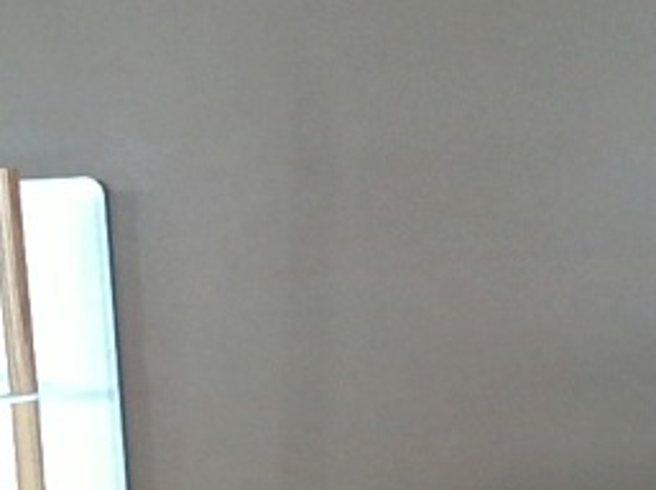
Prompt: what is distance of point (x=185, y=427) to the camera
Measure in centimeters.
Response: 62.5 cm.

Prompt: Find the depth of point (x=340, y=478). Measure in centimeters.
Response: 62.5 cm.

Prompt: Can you tell how far point (x=19, y=121) is from the camera? Measure in centimeters.
Response: 63.1 cm.

Prompt: What's the depth to point (x=338, y=82)? Measure in centimeters.
Response: 63.2 cm.

